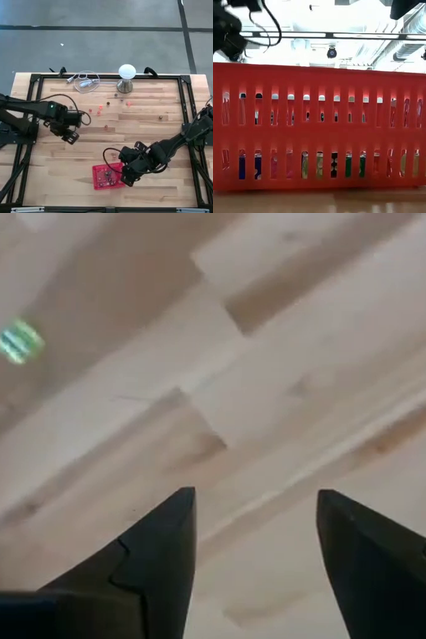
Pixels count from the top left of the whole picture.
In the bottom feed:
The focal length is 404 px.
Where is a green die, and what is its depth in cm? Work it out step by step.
Position in the image: (16, 340)
Edges: (4, 356), (34, 327)
Size in the image = √((34 − 4)² + (356 − 327)²) = 42 px
Real size ≈ 2.0 cm
Depth = focal length × real size ÷ size in the image = 404 × 2.0 ÷ 42 = 19.2 cm
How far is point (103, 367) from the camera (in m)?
0.193
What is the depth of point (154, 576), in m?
0.065
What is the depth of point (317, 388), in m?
0.209
